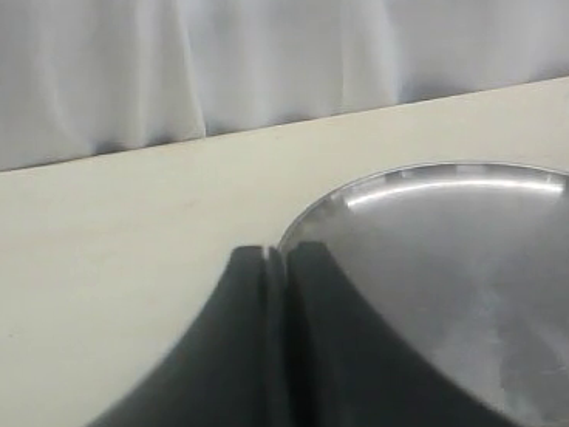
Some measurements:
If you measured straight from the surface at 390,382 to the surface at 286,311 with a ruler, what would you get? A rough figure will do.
Approximately 0.03 m

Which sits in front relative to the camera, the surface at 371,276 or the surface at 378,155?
The surface at 371,276

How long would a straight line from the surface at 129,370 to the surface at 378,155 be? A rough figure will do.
Approximately 0.30 m

